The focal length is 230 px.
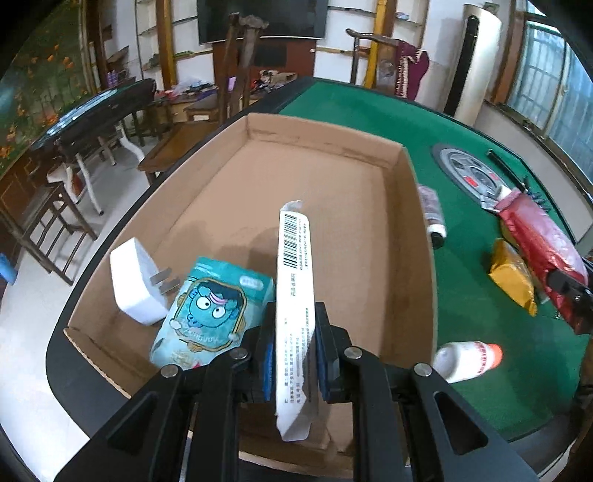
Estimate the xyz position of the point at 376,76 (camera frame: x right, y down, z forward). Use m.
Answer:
(0.430, -0.921, 0.896)

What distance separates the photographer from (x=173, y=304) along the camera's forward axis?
0.12 m

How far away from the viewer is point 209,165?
0.707ft

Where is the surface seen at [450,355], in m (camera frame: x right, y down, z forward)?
(0.096, 0.065, 0.105)

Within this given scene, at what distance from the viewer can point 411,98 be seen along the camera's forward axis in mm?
960

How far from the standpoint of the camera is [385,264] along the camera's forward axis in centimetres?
17.2

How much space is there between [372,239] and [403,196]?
6.2 cm

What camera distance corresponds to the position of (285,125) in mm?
257

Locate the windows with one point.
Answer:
(548, 85)

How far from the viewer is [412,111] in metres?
0.48

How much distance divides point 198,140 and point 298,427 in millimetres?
1039

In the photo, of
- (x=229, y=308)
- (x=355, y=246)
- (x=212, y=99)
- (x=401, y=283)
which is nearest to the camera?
(x=229, y=308)

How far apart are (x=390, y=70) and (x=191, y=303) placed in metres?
1.35

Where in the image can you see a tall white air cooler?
(472, 59)

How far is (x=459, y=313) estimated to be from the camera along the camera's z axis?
147mm

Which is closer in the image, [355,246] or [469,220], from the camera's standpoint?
[355,246]

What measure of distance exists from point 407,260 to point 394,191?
101 mm

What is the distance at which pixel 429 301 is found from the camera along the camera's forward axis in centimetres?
11.5

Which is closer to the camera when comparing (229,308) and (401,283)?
(229,308)
